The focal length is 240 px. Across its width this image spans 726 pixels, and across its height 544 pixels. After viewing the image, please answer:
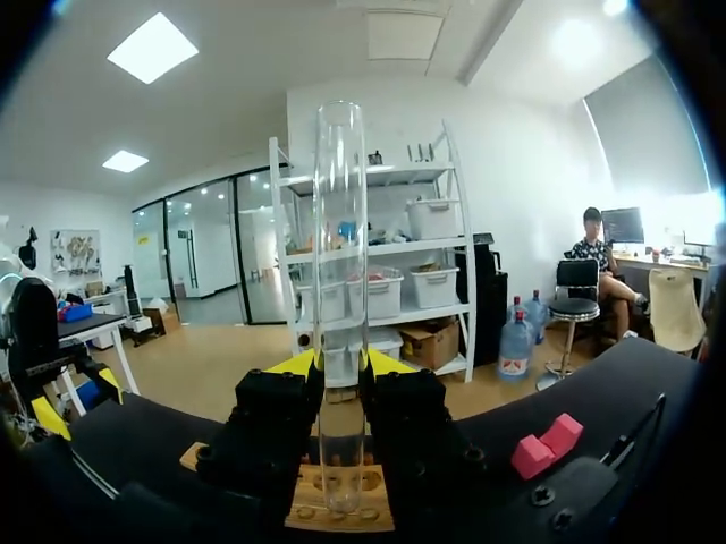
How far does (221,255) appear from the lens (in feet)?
11.45

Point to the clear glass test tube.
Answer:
[342, 273]

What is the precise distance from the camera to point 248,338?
2754 mm

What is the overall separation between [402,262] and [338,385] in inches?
69.20

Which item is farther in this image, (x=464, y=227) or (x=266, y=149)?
(x=266, y=149)

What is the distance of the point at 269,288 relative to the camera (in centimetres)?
335.5

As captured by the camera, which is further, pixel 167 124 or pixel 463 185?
pixel 167 124

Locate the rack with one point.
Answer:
[297,513]

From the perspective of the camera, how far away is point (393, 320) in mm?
1353

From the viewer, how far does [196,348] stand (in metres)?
2.38

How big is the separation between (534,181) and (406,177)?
1332mm

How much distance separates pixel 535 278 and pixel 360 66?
2.46 m

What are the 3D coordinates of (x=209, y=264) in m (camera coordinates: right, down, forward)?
(-2.317, 0.022, 3.551)

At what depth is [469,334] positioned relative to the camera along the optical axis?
1.37 m

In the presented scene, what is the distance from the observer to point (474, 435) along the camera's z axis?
0.718 ft

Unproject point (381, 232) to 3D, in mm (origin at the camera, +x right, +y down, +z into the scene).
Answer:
(224, -201, 1568)

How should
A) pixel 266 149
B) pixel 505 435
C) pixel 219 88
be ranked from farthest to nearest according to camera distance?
pixel 266 149 > pixel 219 88 > pixel 505 435

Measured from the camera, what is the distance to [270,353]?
2.31 m

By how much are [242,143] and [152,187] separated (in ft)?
7.53
